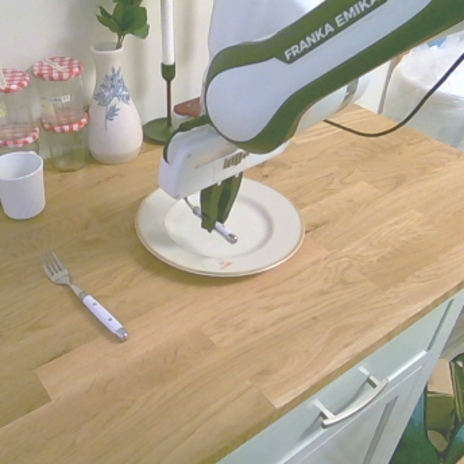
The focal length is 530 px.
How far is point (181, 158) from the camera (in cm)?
59.4
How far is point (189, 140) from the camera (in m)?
0.596
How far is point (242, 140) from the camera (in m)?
0.469
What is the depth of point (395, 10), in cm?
35.1
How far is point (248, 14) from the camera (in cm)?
51.5
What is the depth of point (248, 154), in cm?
66.8
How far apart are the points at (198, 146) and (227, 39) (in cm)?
11.9
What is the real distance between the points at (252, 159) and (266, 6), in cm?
21.5
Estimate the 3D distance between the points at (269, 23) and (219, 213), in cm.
27.5
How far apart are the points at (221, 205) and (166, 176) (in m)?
0.125
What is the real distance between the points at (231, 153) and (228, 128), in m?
0.177
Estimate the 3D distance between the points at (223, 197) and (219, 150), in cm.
9.2
